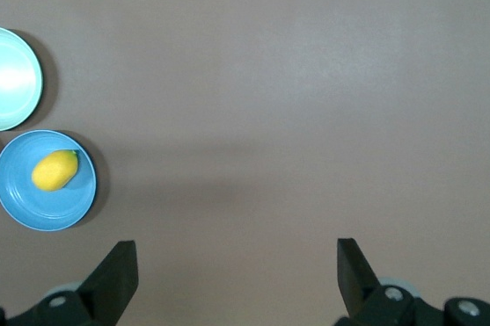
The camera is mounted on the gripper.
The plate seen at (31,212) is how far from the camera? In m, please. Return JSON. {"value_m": 0.670}
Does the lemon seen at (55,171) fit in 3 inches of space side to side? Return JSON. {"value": true}
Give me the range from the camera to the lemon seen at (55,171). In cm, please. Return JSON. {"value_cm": 59.4}
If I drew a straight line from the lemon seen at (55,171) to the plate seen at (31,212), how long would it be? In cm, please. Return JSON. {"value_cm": 15.2}
